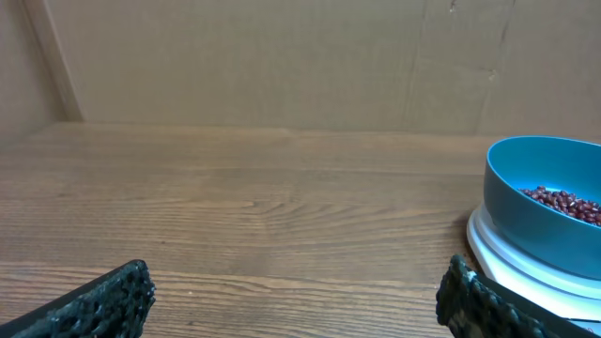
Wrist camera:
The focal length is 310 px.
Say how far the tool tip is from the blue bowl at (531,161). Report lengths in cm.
37.0
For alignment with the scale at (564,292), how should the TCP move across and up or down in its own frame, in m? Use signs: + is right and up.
[+0.223, -0.133]
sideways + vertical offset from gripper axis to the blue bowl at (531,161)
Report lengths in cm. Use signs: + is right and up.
[+26.5, -7.2]
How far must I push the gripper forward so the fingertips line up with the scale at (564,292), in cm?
11.3
